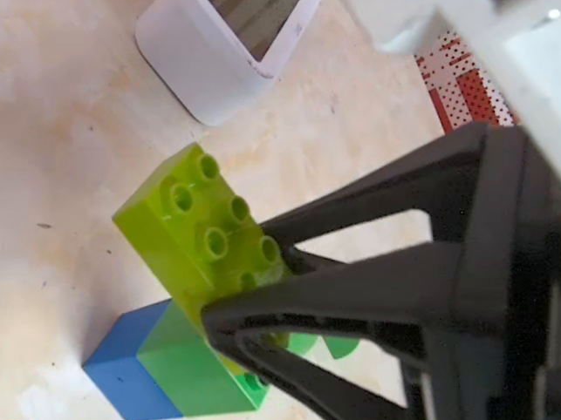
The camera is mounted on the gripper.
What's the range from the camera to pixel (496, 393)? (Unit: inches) 5in.
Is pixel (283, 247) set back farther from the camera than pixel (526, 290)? Yes.
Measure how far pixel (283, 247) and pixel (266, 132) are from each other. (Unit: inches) 8in.
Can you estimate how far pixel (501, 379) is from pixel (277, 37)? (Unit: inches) 10in.
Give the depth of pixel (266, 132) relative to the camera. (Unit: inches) 16in.
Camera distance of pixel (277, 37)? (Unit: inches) 14in.
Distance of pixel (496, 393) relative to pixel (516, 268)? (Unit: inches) 1in.
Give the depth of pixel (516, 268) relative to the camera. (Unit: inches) 5in.
